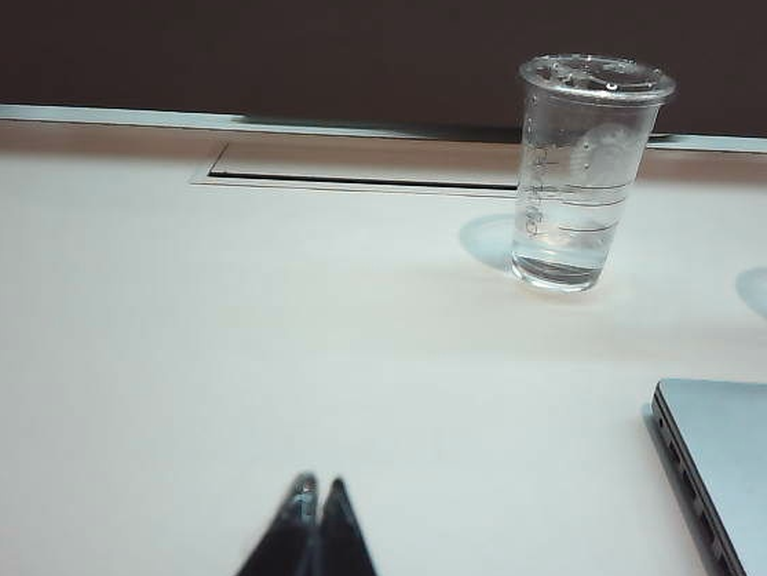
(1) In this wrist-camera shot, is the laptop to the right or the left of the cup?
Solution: right
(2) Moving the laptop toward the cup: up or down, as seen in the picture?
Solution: up
